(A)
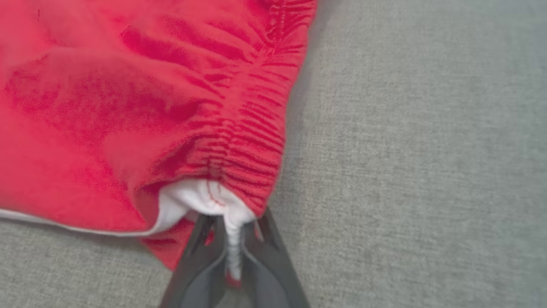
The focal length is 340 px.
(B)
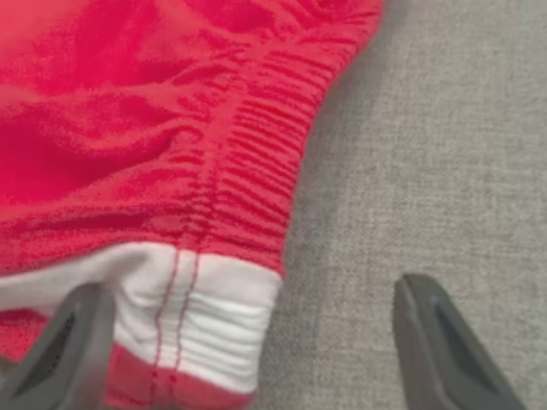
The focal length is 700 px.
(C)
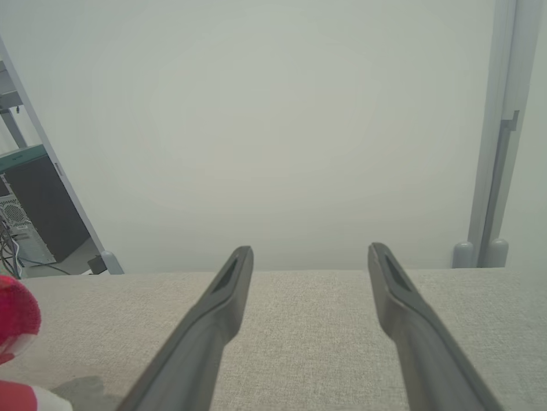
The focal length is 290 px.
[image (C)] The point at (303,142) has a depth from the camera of 534 millimetres.
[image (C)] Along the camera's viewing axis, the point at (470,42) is 400 millimetres out.
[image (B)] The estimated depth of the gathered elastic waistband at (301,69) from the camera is 137 millimetres.
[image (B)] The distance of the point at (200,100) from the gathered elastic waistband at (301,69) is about 22 millimetres.
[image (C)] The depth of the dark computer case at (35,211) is 1034 millimetres.
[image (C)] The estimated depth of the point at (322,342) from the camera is 268 millimetres.
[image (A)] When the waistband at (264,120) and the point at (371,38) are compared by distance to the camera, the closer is the waistband at (264,120).
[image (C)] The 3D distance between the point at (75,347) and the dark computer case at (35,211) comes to 927 millimetres.
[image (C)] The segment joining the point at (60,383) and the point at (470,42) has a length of 670 millimetres.
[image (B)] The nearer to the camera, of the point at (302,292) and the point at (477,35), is the point at (302,292).
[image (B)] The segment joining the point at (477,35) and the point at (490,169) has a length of 46 millimetres.
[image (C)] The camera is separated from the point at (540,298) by 266 millimetres.
